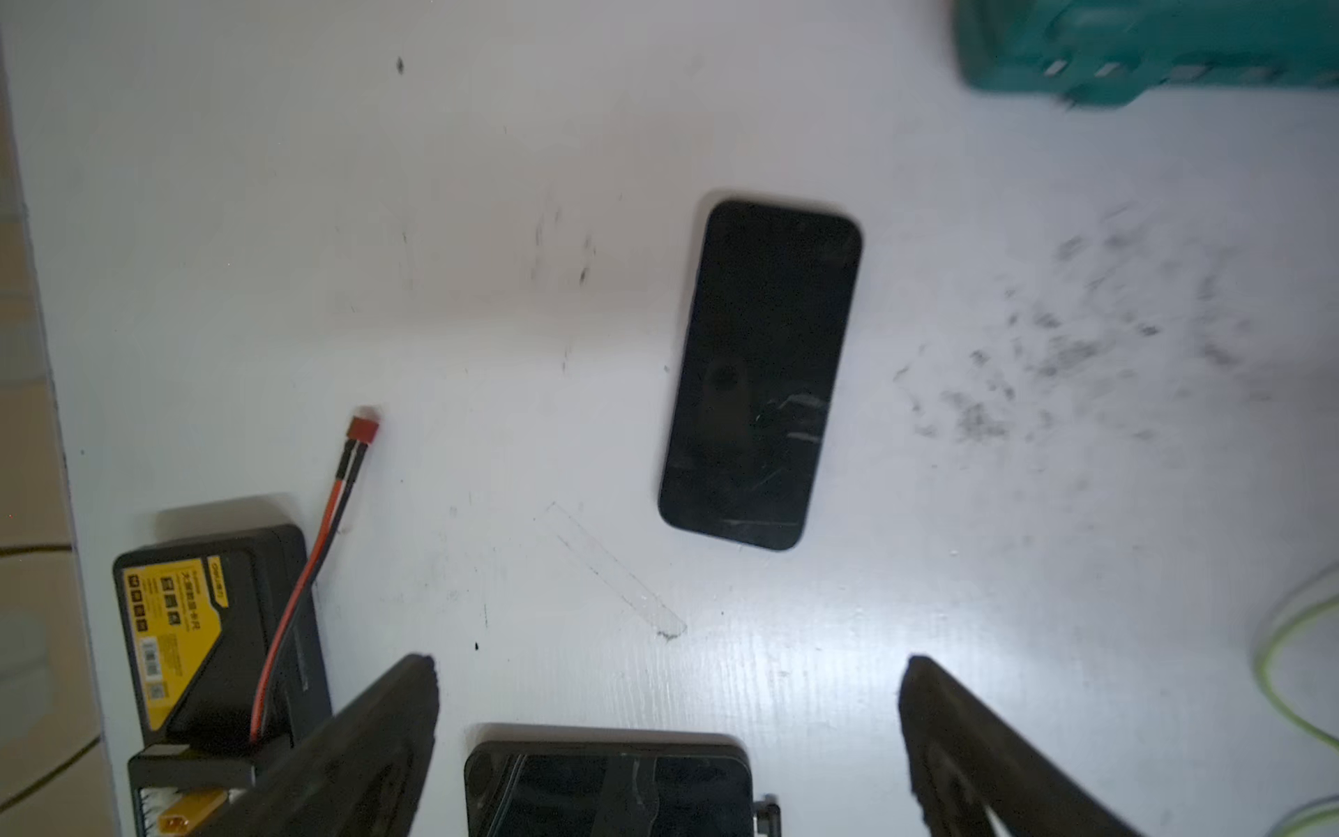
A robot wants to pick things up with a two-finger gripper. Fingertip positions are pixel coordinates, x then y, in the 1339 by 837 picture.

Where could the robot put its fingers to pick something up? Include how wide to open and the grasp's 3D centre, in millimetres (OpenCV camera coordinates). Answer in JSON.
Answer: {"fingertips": [[663, 360], [849, 396]], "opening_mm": 90, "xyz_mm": [42, -18, 225]}

